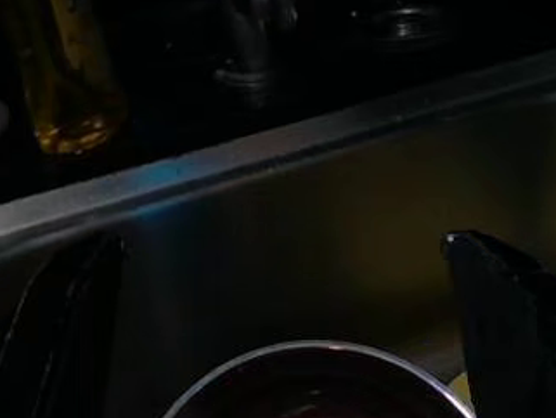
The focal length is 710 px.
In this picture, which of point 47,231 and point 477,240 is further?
point 47,231

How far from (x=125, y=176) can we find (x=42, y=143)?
59 mm

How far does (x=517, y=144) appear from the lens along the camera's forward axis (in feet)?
1.473

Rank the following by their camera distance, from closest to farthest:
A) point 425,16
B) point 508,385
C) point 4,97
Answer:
point 508,385
point 4,97
point 425,16

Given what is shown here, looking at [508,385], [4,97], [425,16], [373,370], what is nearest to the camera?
[508,385]

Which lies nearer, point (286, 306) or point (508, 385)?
point (508, 385)

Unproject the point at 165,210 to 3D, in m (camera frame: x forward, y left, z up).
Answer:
(0.400, 0.065, -0.001)

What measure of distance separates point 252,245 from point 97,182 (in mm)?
98

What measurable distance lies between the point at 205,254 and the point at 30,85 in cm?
14.1

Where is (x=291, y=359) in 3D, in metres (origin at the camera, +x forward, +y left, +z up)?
(0.352, -0.006, -0.074)

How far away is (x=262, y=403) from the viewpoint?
352 mm

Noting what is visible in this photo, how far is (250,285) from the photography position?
43.1 cm

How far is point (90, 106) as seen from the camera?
1.360ft

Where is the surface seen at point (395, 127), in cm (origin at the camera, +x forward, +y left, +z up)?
(43.1, -7.1, 5.0)

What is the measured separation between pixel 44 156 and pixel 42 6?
9.6cm

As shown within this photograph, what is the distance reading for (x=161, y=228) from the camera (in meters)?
0.402

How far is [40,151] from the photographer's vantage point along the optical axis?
0.425m

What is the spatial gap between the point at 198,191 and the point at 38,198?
9.2 centimetres

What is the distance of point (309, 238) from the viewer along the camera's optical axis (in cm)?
43.2

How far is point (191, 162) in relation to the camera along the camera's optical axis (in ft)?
1.365

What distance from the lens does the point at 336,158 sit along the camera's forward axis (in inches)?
16.56

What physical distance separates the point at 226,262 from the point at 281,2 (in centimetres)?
15.6

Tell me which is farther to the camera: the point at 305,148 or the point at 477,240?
the point at 305,148
